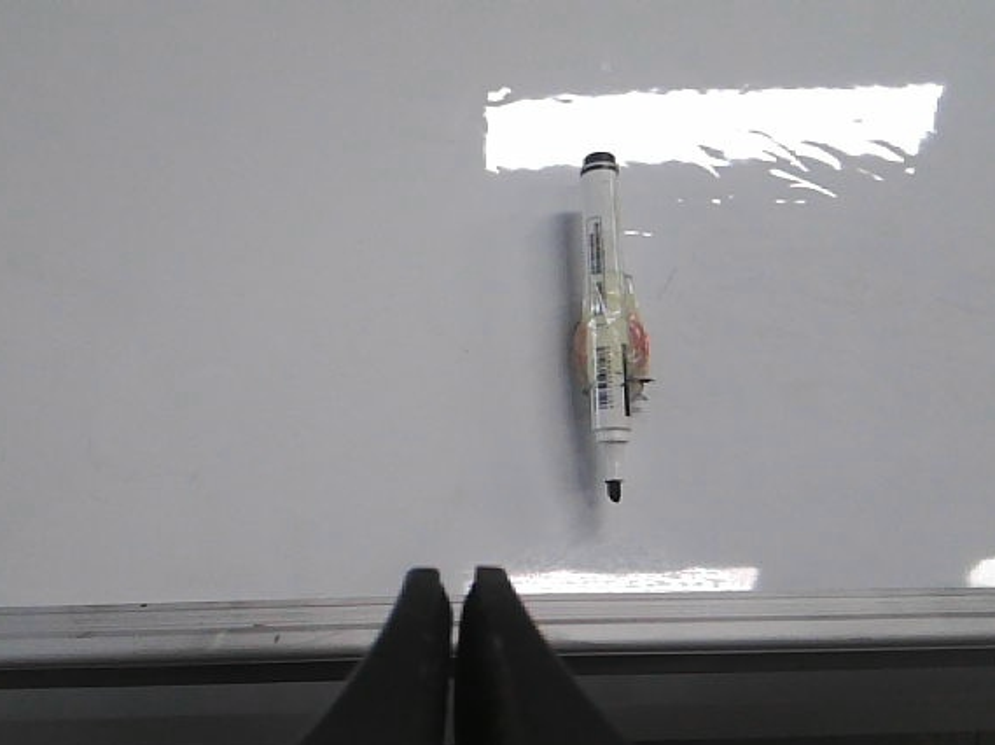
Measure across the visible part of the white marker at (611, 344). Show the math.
Physical size ≈ 13.4 cm
Edge pixels: (603, 152), (618, 500)
Apparent size = sqrt((618 - 603)^2 + (500 - 152)^2) = 348 px
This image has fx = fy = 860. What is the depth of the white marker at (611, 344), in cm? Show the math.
Depth = focal length * physical size / apparent size = 860 * 13.4 / 348 = 33.1 cm
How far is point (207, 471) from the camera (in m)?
0.323
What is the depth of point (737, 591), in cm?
32.3
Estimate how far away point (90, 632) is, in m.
0.309
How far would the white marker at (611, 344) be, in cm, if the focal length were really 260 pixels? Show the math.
Depth = focal length * physical size / apparent size = 260 * 13.4 / 348 = 10.0 cm
